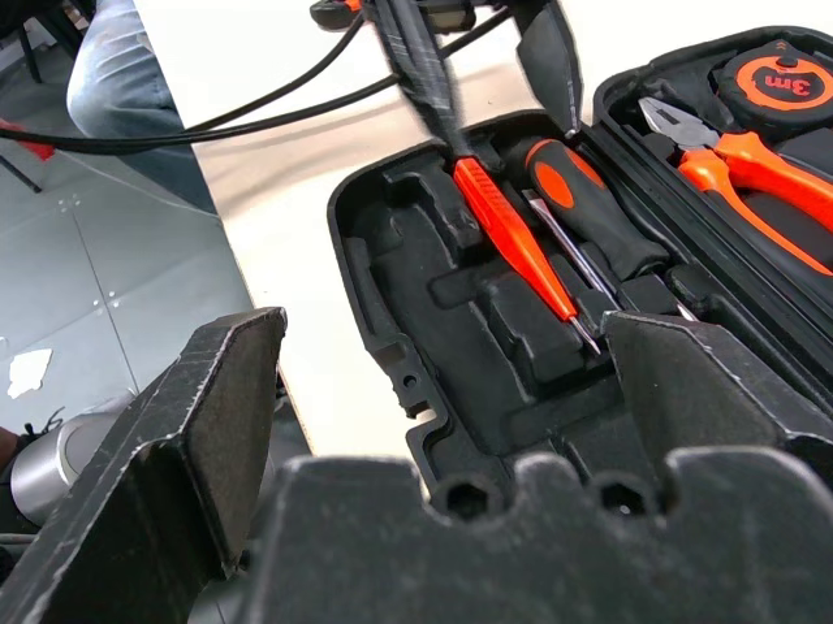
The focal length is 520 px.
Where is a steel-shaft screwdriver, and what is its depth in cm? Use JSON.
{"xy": [586, 195], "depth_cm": 23.7}
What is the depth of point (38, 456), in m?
0.346
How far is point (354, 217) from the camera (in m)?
0.257
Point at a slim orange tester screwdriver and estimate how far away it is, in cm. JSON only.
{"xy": [508, 228], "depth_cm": 23.0}
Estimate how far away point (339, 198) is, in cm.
24.7
